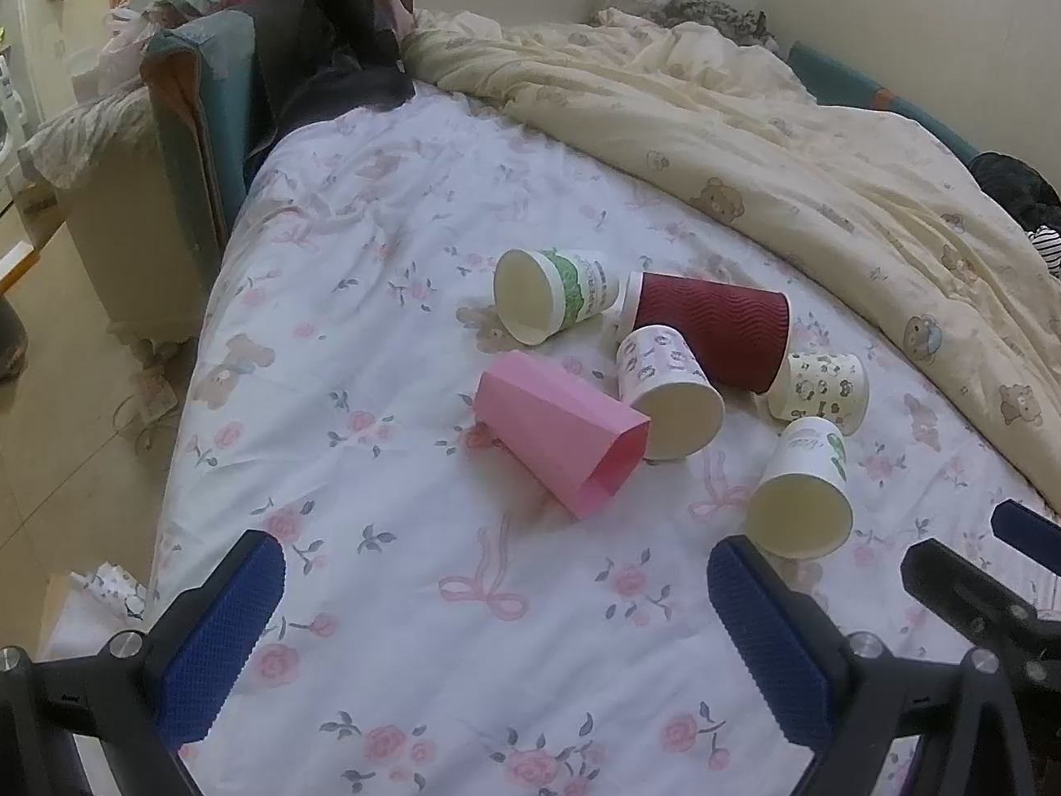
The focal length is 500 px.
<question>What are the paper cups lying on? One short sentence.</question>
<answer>They're lying on a flower-patterned sheet.</answer>
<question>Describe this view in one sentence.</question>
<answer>Several paper cups lie on their sides on a bed with a floral sheet, with a rumpled cream blanket behind them and dark gripper fingers with blue pads at the bottom.</answer>
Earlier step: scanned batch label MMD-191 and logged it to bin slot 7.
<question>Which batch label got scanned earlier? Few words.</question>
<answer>Batch label MMD-191</answer>
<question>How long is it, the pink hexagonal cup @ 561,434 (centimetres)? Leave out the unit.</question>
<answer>10.7</answer>
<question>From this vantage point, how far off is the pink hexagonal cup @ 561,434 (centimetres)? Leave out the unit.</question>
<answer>26.6</answer>
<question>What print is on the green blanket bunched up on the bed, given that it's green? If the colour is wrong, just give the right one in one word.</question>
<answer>Cream</answer>
